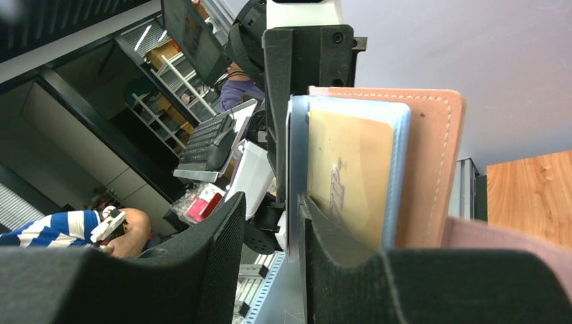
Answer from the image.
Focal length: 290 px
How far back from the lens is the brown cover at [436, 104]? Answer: 3.4 inches
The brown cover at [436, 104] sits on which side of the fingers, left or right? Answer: Right
